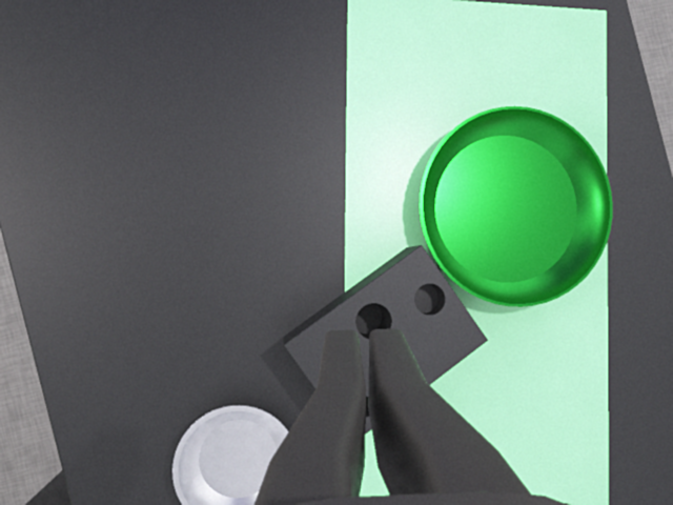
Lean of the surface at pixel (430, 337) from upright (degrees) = 90
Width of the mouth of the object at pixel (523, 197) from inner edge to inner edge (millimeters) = 143
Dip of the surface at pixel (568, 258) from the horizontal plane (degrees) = 35
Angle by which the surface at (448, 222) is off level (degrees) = 0
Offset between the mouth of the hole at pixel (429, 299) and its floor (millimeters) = 17
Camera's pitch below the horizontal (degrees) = 84
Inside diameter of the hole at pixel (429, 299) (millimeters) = 22
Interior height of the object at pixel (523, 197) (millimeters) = 19
